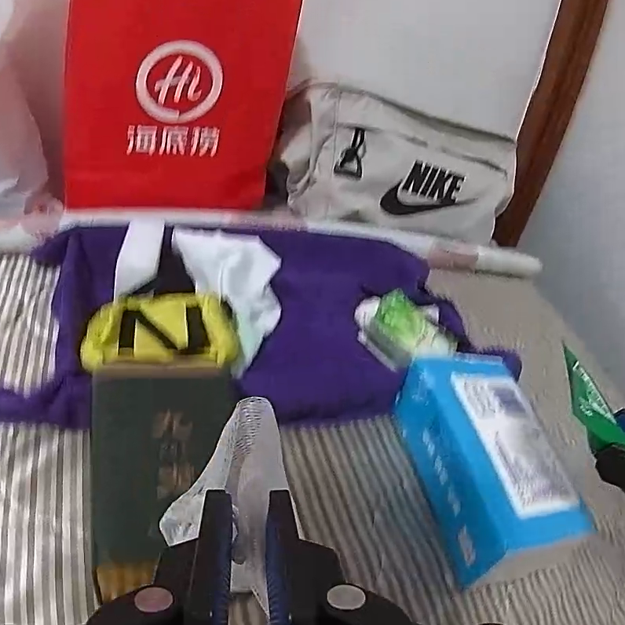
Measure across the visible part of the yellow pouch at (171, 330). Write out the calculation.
Physical span ≈ 10.3 cm
Edge pixels: (85, 333), (235, 329)
Apparent span = sqrt((235 - 85)^2 + (333 - 329)^2) = 150 px
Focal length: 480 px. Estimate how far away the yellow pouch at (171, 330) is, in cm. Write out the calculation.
Distance = focal length * physical span / apparent span = 480 * 10.3 / 150 = 33.0 cm
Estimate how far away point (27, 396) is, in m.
0.266
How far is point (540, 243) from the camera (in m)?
0.709
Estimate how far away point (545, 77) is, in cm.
56.8
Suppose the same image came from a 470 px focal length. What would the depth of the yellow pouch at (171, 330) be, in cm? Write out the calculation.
Distance = focal length * physical span / apparent span = 470 * 10.3 / 150 = 32.3 cm
